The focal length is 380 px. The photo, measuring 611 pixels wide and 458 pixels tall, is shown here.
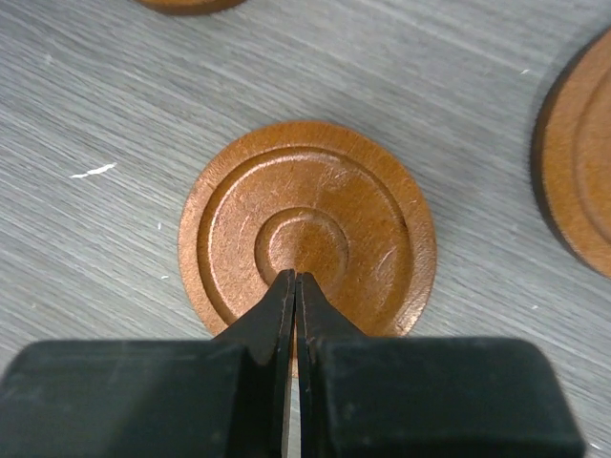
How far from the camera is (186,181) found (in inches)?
6.76

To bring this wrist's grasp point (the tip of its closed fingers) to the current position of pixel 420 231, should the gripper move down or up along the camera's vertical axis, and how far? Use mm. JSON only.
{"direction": "up", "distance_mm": 19}

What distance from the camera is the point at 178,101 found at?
0.548 ft

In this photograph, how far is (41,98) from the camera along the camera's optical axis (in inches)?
6.98

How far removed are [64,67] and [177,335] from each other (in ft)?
0.451

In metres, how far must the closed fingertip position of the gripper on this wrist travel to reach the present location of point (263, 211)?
0.032

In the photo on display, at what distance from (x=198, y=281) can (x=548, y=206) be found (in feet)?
0.475

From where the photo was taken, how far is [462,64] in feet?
0.482

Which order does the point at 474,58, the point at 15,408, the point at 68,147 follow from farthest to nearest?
the point at 68,147 → the point at 474,58 → the point at 15,408

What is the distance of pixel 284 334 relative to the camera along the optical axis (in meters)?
0.086

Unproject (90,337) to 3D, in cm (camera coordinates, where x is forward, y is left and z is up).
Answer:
(19.1, 10.8, -5.4)

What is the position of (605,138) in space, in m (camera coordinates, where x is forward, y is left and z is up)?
(0.134, -0.110, 0.034)

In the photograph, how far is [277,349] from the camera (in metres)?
0.074

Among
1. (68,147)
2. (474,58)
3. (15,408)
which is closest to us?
(15,408)

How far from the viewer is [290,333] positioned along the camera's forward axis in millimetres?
95

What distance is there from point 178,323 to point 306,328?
115mm

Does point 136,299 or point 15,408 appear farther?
point 136,299

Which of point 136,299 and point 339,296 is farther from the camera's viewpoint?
point 136,299

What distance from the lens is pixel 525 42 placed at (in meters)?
0.142

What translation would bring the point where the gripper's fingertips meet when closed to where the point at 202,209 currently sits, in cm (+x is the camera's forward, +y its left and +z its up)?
(1.2, 4.0, 2.8)

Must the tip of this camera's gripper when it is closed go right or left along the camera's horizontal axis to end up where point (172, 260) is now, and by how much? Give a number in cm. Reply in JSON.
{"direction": "left", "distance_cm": 5.9}

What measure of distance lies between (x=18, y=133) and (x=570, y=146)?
242 millimetres

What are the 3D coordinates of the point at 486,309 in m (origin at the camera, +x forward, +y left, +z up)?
(0.158, -0.079, -0.032)

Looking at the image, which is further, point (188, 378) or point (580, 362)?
point (580, 362)

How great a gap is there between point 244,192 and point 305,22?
75 millimetres

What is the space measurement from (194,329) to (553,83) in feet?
0.610

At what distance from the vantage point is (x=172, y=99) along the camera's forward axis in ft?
0.549
